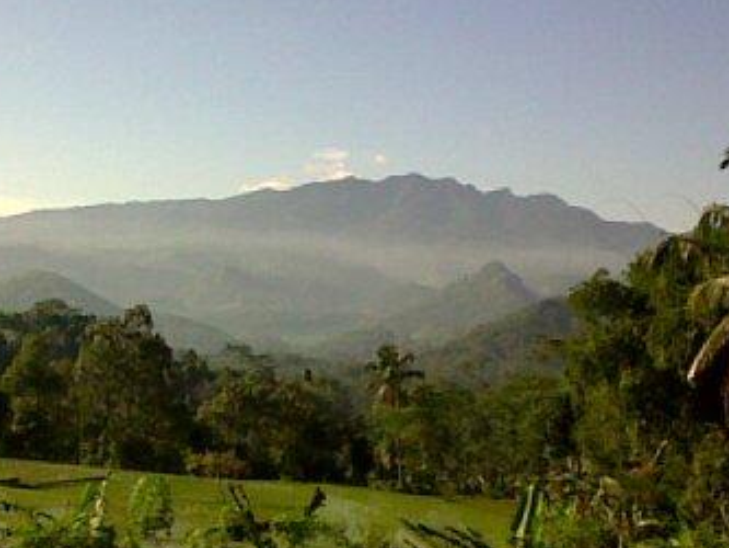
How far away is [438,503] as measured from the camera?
24241 mm

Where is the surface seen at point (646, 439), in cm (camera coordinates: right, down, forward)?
(581, 346, 2739)

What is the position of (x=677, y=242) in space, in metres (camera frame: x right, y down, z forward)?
(6.44, -0.64, 27.64)

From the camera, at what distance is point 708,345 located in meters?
24.7

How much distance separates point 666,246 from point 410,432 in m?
26.5

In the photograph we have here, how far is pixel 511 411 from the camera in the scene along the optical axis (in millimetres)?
47580

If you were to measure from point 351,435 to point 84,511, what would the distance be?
4223 cm

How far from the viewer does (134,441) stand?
153ft

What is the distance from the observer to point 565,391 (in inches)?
1470

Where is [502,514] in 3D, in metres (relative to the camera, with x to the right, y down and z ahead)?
(2.66, 4.71, 25.38)

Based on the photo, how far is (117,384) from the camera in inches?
2069

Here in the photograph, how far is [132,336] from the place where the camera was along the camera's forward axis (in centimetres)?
5486

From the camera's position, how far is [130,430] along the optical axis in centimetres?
4908

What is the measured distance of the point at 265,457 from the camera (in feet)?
162

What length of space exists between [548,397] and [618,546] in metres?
27.2
